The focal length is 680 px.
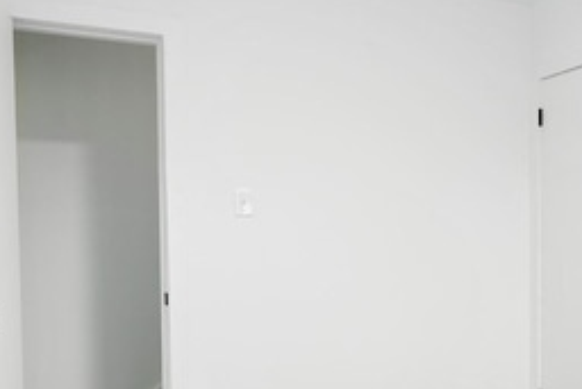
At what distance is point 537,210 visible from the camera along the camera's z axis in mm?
3343

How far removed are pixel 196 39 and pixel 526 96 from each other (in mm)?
1654

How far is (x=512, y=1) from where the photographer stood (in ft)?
11.3

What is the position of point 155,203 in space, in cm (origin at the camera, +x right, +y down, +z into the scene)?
(-74, 7, 398)

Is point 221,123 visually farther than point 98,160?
No

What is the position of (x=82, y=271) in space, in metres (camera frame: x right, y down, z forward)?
(-1.11, 0.44, 3.84)

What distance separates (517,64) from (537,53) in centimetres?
11

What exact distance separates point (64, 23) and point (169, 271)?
1.02 m

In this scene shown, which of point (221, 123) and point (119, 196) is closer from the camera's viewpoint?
point (221, 123)

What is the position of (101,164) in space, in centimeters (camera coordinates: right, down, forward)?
(-101, -14, 390)

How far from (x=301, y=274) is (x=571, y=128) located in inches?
56.9

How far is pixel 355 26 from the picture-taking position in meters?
3.19

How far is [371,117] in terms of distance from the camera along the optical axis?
3.18 meters

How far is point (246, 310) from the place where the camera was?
2.93 metres

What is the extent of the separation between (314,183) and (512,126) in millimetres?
1106

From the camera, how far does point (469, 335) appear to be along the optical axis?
3.26 meters

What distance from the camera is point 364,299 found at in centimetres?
311

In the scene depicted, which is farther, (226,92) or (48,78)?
(48,78)

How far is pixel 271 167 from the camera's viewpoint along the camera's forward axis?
301 centimetres

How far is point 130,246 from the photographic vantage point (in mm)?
3936

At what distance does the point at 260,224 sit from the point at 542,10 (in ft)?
5.86
